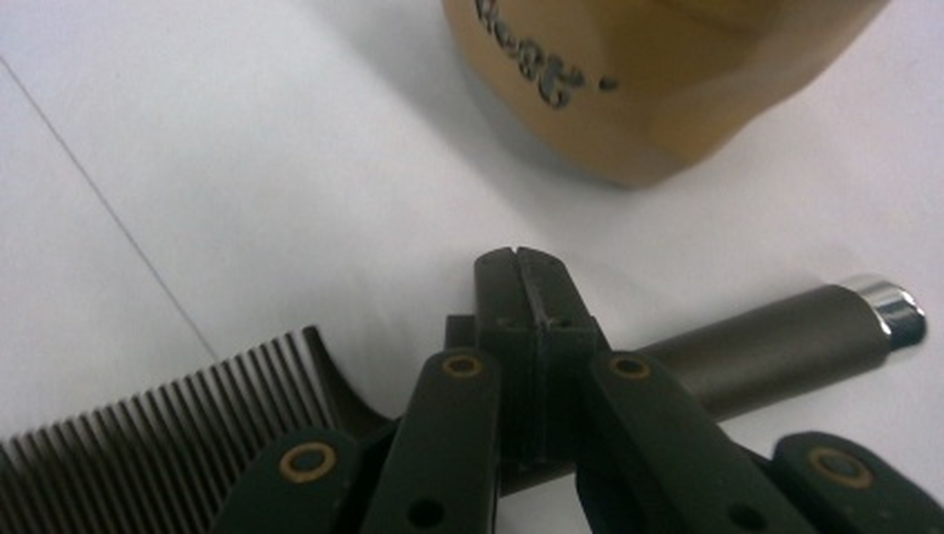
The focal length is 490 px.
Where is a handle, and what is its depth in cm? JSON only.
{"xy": [780, 334], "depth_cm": 10.1}
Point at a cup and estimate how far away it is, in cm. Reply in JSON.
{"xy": [669, 78], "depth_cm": 7.3}
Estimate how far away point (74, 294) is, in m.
0.117
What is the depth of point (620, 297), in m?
0.112
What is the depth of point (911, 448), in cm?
10.3
